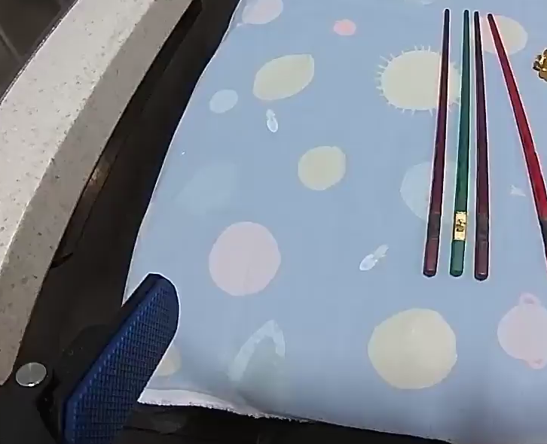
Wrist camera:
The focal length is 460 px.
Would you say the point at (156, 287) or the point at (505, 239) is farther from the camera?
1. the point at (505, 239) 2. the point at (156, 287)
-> 1.
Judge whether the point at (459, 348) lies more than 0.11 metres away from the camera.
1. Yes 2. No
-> 1.
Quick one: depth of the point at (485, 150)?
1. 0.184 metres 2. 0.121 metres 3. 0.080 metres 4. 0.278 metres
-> 4.
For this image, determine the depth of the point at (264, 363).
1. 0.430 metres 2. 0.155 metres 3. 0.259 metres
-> 3.
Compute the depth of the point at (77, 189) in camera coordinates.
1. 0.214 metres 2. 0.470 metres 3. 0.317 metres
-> 3.
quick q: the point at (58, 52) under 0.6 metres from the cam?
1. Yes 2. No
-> 1.
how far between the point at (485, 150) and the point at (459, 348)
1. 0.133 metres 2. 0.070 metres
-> 1.
